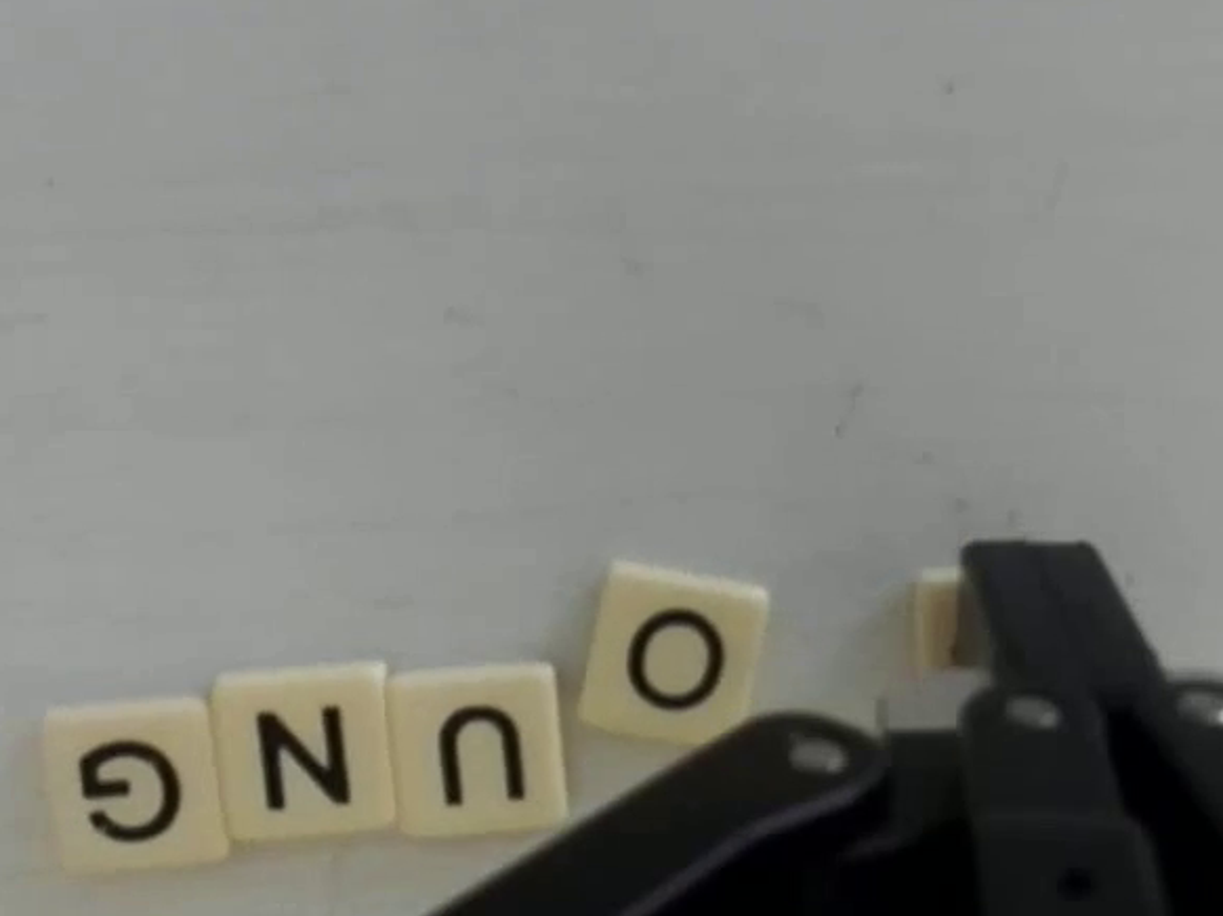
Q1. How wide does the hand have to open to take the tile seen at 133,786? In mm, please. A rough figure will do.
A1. 19 millimeters.

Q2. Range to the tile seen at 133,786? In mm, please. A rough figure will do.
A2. 172 millimeters.

